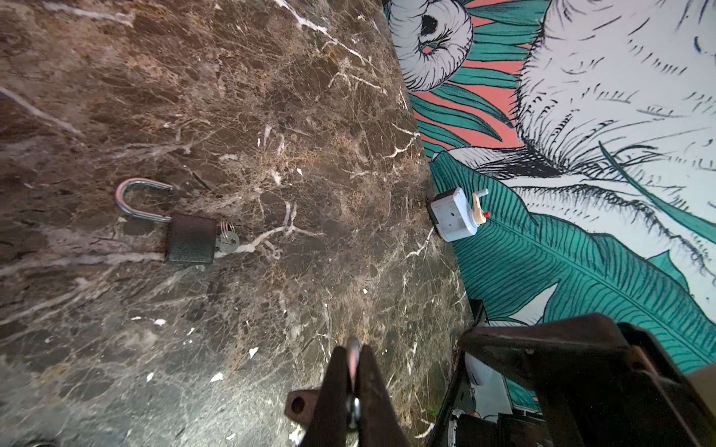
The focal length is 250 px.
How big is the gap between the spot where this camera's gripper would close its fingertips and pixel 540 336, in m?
0.104

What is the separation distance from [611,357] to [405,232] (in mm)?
296

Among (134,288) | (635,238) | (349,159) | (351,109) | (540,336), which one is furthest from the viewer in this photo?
(635,238)

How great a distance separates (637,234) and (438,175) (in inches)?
14.00

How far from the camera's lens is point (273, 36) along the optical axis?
0.280m

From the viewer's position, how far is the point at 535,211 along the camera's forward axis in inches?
20.21

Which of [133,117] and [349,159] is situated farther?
[349,159]

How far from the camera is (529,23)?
0.452 meters

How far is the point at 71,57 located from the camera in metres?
0.153

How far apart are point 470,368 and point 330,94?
495 mm

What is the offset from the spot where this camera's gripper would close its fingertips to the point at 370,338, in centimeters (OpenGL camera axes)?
(2.5, -8.8, -20.9)

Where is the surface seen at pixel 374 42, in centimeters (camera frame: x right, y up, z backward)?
(4.6, 30.0, -46.4)

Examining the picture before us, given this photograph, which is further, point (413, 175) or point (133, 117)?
point (413, 175)

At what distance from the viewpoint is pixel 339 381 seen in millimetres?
74

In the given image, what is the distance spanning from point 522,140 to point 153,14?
1.903ft

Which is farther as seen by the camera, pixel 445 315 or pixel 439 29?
pixel 439 29

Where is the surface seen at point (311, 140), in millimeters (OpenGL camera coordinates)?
(-46, 82, -293)

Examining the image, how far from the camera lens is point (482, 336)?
0.438ft

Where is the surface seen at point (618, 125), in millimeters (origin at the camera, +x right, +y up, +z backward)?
(446, 139, -416)

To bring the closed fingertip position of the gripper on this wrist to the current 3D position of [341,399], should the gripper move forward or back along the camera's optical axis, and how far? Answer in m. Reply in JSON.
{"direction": "back", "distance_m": 0.026}

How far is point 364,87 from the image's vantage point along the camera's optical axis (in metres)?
0.404

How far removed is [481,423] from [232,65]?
0.519m

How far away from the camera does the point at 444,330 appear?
452 mm

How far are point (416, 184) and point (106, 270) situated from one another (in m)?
0.438

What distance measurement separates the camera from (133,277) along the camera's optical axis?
155mm

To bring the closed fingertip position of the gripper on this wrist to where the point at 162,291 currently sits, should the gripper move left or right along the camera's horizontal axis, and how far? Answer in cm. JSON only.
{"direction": "left", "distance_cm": 12.3}

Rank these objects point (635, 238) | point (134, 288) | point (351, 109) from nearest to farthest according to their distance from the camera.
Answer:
point (134, 288)
point (351, 109)
point (635, 238)
